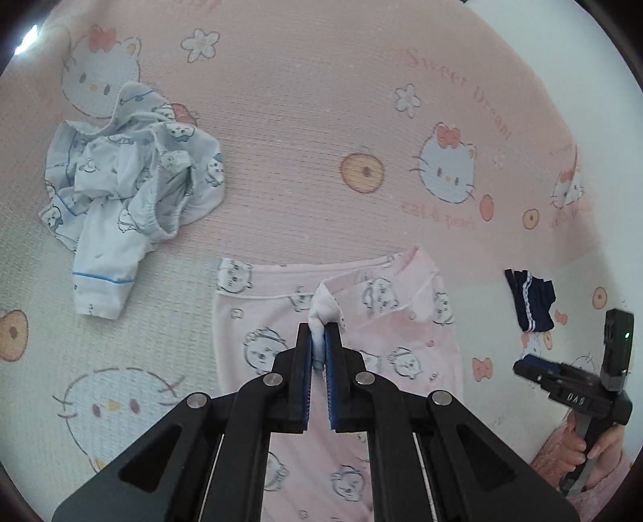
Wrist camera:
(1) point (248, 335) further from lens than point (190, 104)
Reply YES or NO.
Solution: NO
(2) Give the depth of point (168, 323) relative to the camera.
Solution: About 18.2 centimetres
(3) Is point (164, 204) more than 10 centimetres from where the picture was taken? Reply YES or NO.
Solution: YES
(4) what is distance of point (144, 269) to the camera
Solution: About 19.7 centimetres
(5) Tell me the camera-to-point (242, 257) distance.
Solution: About 24.3 centimetres
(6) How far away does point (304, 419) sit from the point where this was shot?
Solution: About 6.4 centimetres
